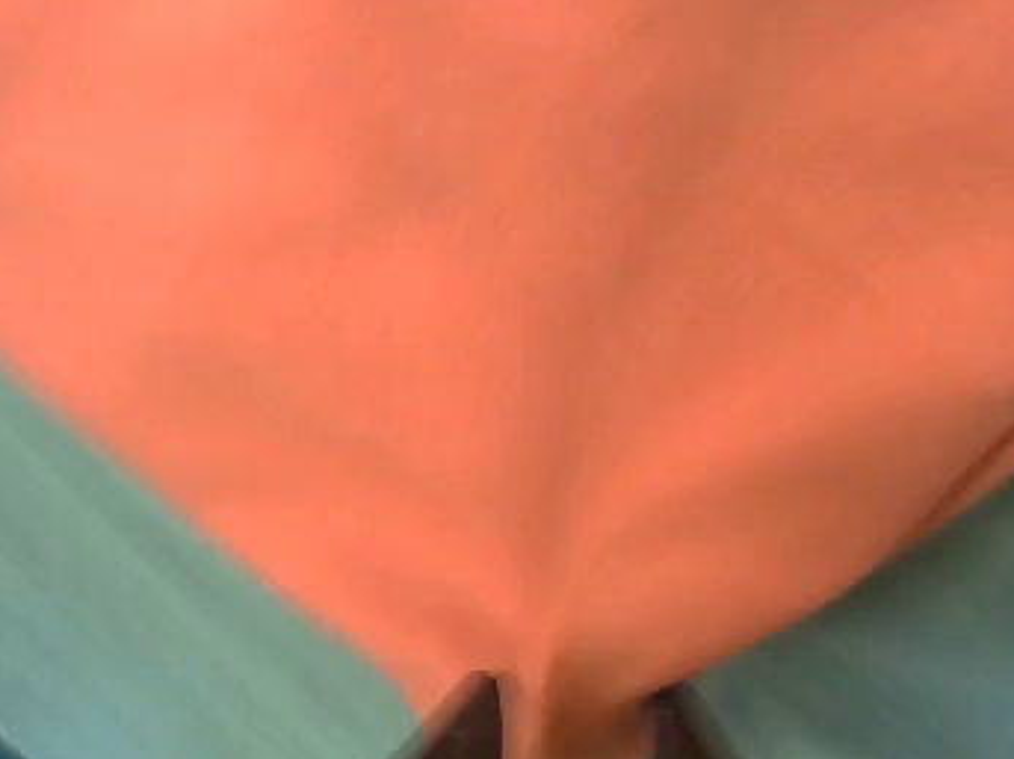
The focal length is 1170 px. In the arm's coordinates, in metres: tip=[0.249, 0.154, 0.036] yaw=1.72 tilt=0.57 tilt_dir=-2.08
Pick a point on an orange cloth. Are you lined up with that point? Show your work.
Orange cloth: pixel (569, 234)
Going straight down, the gripper lands at: (588, 678)
Offset right in the image: about -0.006 m
Offset up in the image: about 0.055 m
Image right, in the arm's axes = (cos(yaw), sin(yaw)) = (cos(1.72), sin(1.72)) = (-0.149, 0.989)
Image up, in the arm's axes = (-sin(yaw), cos(yaw)) = (-0.989, -0.149)
Move = offset right * image right + offset up * image up = -0.006 * (-0.149, 0.989) + 0.055 * (-0.989, -0.149) = (-0.054, -0.014) m
Target = tip + move = (0.249, 0.154) + (-0.054, -0.014) = (0.195, 0.140) m
Distance to move = sqrt((-0.054)^2 + (-0.014)^2) = 0.056 m
Lined up (within 0.02 m)? 0.056 >= 0.02, so no
